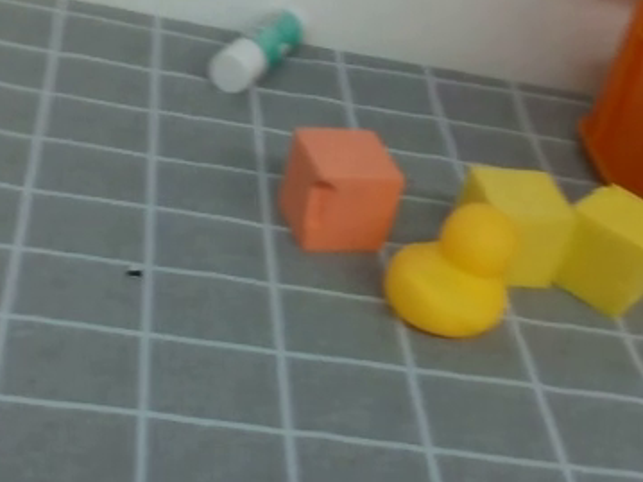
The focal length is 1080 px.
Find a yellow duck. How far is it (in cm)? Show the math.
Pixel: (445, 285)
Edge pixels: (438, 333), (460, 208)
Apparent span = √((460 − 438)² + (333 − 208)²) = 127 px
Actual span ≈ 5.2 cm
Distance = focal length × actual span ÷ apparent span = 1080 × 5.2 ÷ 127 = 44.2 cm
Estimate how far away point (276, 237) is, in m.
0.458
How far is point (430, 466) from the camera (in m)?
0.374
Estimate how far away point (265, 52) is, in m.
0.547
